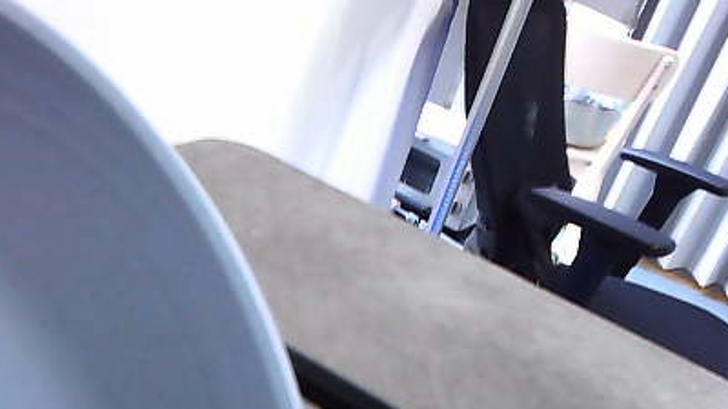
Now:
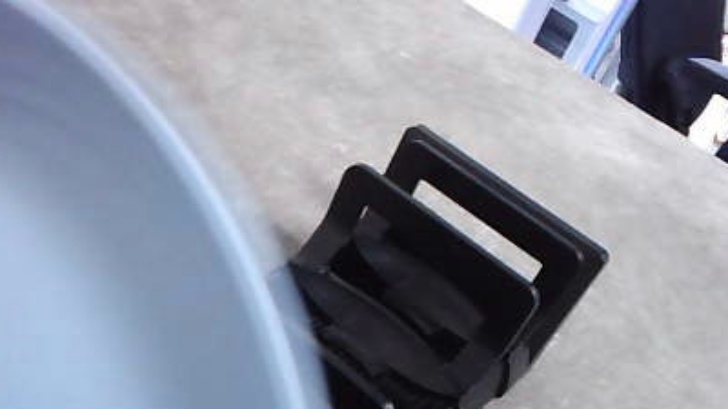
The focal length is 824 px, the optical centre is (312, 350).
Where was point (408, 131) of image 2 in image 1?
hidden
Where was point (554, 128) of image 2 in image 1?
[394, 284]
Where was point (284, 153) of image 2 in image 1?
hidden
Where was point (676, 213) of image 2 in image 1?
[506, 349]
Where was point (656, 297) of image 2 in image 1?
out of view
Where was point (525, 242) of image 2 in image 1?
out of view
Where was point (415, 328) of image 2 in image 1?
out of view
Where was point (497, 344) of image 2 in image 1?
out of view
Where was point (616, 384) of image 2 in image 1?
out of view
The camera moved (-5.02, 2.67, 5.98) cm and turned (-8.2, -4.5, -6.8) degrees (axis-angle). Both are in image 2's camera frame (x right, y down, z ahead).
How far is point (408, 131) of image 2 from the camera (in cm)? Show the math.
In image 1: hidden, so can't triangulate
Depth by eye ≈ 42.5 cm
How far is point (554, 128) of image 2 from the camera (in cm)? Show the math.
In image 1: (394, 284)
Lens distortion: small
Without the rotation = (394, 284) rotated by (8.2, 4.5, 6.8) degrees = (477, 176)
Parallax in x = 477 − 554 = -77 px
Pixels from centre = 477 − 312 = 165 px
Depth = (focal length × move right − pixels from centre × move ahead) ÷ parallax = (824 × (-5.02) − 165 × 5.98) ÷ (-77) = (-4136.48 − 986.7) ÷ (-77) = -5123.18 ÷ (-77) = 66.5 cm
